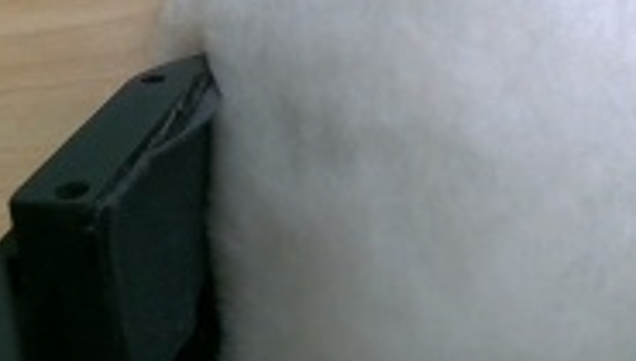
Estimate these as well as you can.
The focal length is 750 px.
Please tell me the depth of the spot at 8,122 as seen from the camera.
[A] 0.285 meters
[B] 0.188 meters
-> B
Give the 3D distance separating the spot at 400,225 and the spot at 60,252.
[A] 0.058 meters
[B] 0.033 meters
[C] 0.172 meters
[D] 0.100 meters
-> B
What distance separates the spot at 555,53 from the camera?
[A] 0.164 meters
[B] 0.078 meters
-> B
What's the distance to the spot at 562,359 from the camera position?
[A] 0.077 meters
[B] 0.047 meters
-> A
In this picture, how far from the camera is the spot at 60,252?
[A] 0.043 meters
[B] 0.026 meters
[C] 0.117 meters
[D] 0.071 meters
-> D
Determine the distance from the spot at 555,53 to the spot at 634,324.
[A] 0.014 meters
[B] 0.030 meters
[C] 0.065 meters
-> B
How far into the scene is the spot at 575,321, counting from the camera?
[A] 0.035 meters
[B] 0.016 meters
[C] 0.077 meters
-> C
